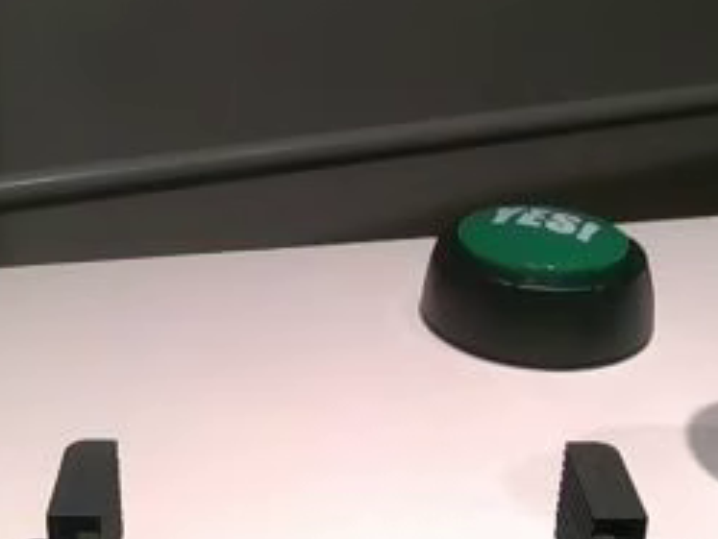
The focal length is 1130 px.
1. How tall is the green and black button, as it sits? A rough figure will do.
38 mm
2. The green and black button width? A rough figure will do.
80 mm
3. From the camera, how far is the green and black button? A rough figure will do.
388 mm
